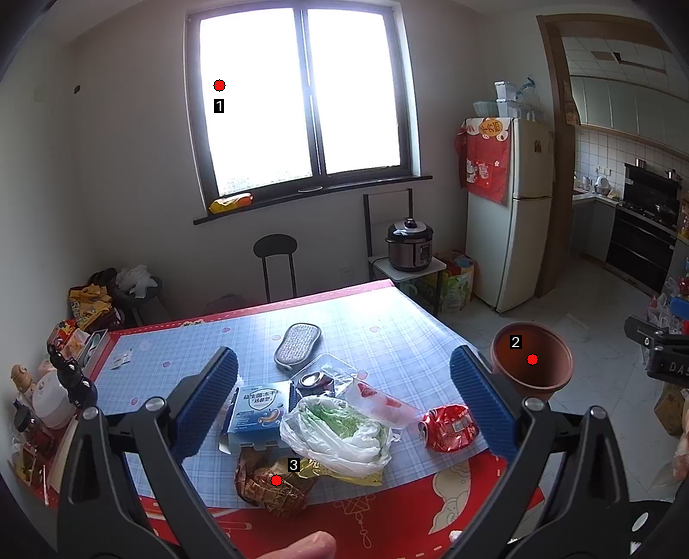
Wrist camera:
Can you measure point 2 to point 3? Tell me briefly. It comes to 76.2cm.
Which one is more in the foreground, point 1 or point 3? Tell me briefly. point 3
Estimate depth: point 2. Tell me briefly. Its depth is about 64.0cm.
